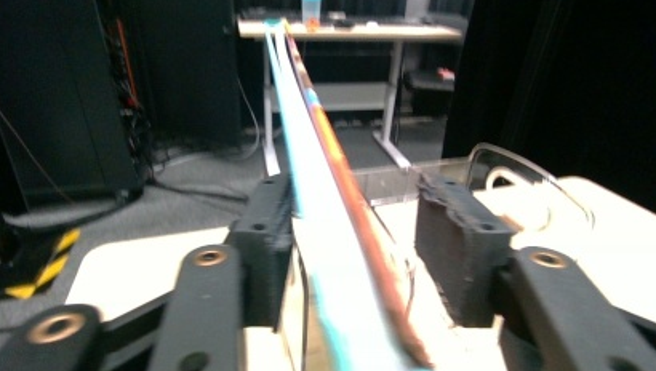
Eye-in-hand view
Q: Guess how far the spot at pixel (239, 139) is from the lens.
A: 188.1 centimetres.
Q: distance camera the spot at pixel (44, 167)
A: 138.4 centimetres.
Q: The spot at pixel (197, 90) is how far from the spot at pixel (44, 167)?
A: 74.2 centimetres.
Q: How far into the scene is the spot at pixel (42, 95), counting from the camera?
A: 126.3 centimetres.
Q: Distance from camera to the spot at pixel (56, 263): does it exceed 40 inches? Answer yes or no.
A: Yes.
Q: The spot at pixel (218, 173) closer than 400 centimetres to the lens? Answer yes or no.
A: Yes.
